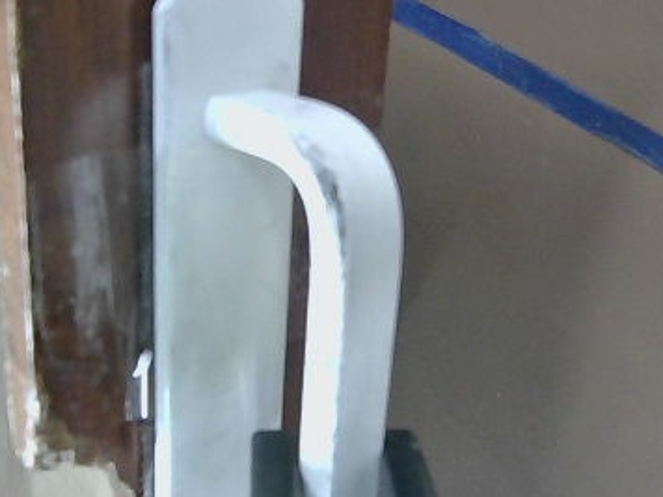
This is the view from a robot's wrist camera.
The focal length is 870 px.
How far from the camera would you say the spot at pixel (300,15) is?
About 14 centimeters.

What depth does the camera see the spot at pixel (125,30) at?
About 12 centimeters.

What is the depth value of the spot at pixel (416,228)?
About 33 centimeters.

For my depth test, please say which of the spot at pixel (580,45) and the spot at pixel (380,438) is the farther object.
The spot at pixel (580,45).

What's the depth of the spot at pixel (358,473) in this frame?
About 14 centimeters.

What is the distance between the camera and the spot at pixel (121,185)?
About 13 centimeters.

